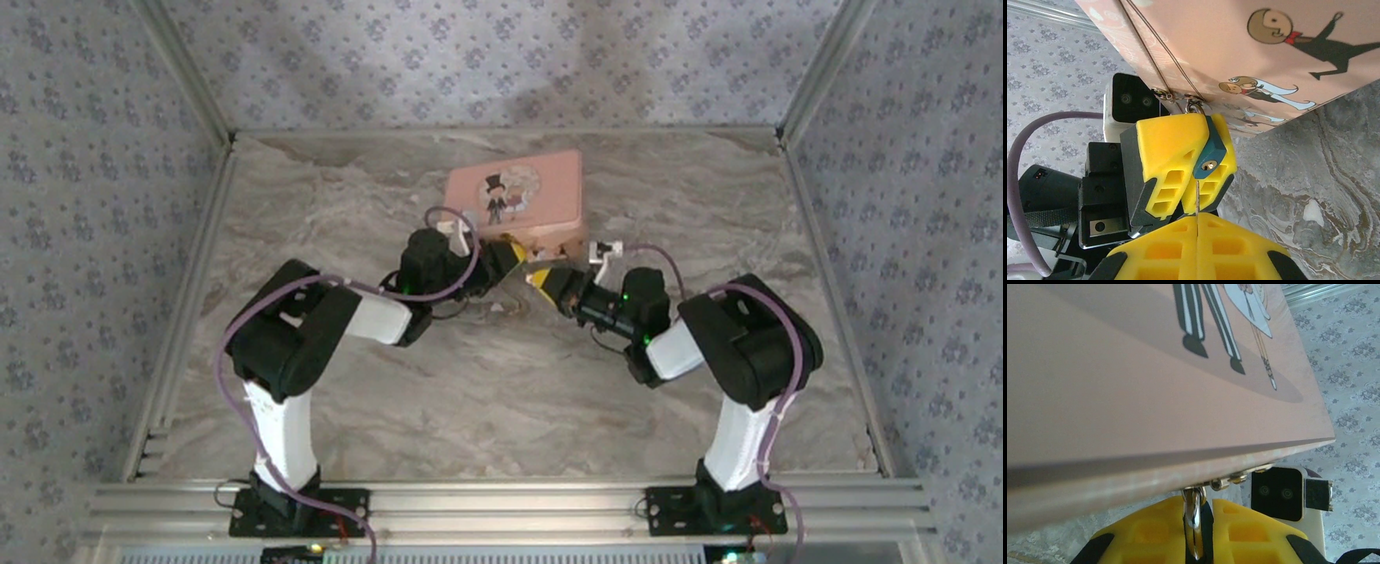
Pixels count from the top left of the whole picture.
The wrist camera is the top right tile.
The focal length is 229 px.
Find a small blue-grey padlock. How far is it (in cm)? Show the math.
Position in the image: (1212, 153)
Opposite edges: (1204, 147), (1226, 153)
Size in pixels = √((1226 - 1204)² + (153 - 147)²) = 23 px
Real size ≈ 1.1 cm
Distance = focal length × real size / size in pixels = 229 × 1.1 / 23 = 11.0 cm
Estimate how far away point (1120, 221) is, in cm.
14.3
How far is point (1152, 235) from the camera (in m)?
0.07
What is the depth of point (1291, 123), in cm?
21.7
